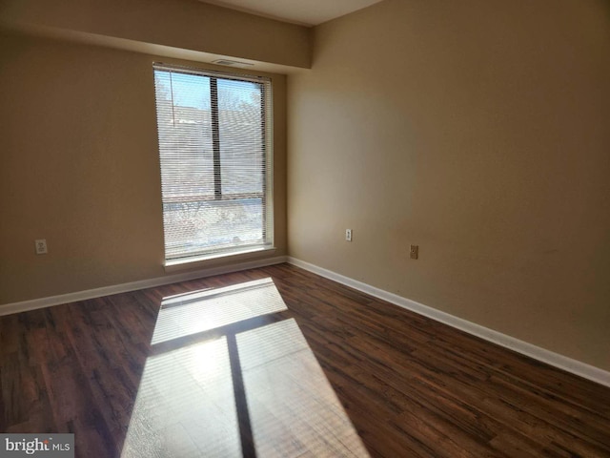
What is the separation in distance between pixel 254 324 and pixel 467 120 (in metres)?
2.10

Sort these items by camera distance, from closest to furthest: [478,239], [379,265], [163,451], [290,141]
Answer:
[163,451] < [478,239] < [379,265] < [290,141]

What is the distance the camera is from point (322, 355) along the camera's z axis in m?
2.49

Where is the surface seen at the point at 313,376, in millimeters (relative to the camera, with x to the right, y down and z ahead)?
(47, 845, 2246)

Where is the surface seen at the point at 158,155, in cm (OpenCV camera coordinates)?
(-135, -68, 362)

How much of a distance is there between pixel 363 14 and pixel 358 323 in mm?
2559

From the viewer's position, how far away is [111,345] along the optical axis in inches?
102

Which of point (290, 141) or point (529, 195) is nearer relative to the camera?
point (529, 195)

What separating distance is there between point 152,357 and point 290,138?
2766 millimetres

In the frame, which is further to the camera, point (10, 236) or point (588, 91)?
point (10, 236)

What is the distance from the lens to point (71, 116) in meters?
3.16

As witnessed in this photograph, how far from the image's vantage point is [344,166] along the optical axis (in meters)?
3.72

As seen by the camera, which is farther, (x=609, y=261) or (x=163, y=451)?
(x=609, y=261)

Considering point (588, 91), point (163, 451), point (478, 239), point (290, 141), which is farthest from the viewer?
point (290, 141)

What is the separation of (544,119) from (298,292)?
91.8 inches

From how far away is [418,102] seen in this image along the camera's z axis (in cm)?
298

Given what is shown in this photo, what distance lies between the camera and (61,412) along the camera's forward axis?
1915mm

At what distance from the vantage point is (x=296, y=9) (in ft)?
11.1

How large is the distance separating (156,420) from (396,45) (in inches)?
119

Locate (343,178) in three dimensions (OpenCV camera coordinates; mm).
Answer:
(370, -480, 3752)

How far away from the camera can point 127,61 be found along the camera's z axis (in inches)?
131

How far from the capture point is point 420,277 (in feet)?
10.3

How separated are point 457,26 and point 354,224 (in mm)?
1790
